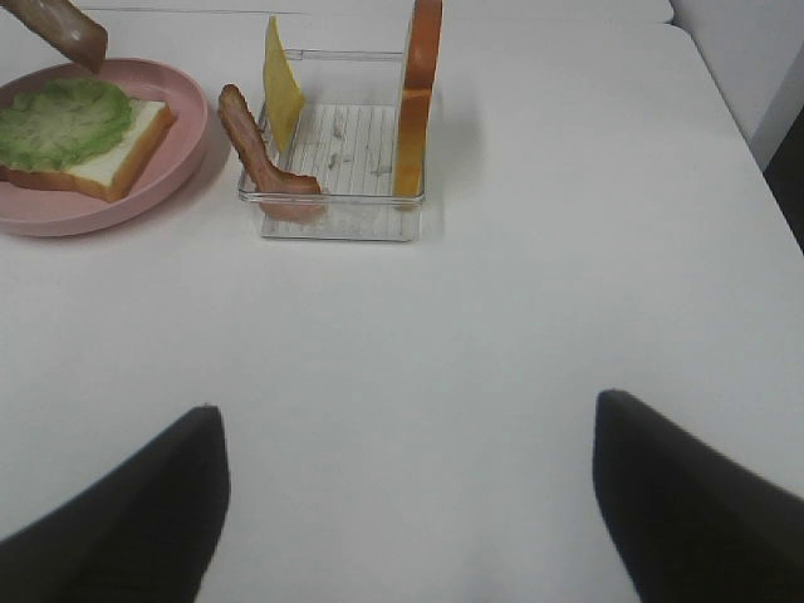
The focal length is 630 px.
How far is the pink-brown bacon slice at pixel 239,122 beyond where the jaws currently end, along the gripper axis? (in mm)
350
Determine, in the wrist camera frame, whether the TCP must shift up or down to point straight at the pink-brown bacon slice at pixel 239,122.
up
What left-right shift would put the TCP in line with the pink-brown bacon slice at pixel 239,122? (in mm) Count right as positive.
-106
